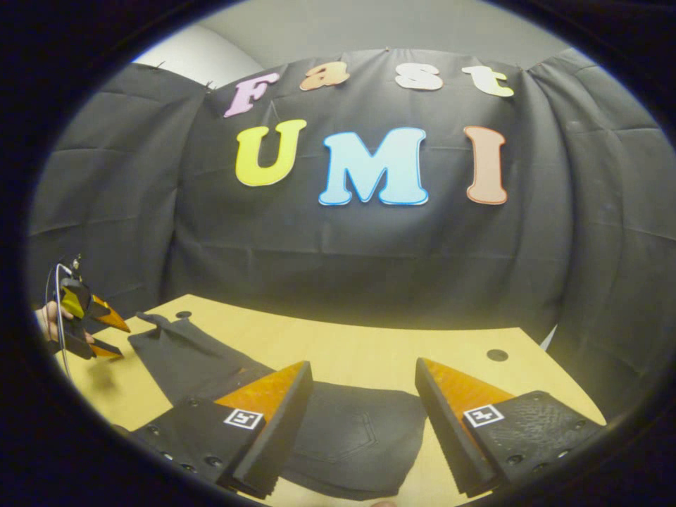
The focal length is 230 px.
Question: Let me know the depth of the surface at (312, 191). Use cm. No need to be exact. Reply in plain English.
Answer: The estimated depth of the surface at (312, 191) from the camera is 68 cm.

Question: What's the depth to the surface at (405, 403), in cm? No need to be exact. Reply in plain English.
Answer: The depth of the surface at (405, 403) is 25 cm.

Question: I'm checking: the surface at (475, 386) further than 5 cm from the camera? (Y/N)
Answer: Y

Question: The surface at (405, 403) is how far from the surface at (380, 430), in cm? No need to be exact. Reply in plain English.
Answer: The surface at (380, 430) and the surface at (405, 403) sit about 7 cm from each other.

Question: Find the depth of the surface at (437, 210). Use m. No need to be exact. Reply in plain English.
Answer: Seen from the camera, the surface at (437, 210) lies at a depth of 0.59 m.

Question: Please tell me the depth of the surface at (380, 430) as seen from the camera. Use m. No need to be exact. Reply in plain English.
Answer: The surface at (380, 430) sits 0.20 m from the camera.

